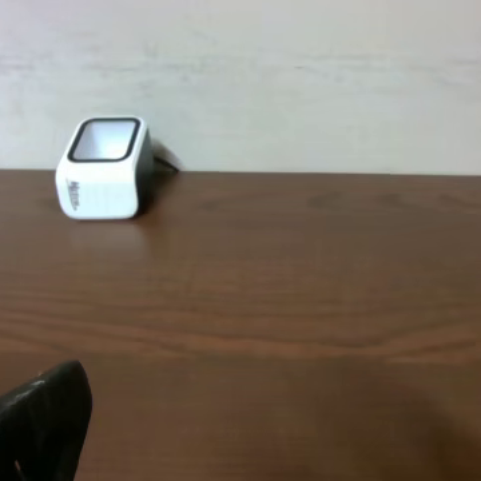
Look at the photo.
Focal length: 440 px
The off-center distance of the white barcode scanner from the gripper centerline is 214 mm to the left.
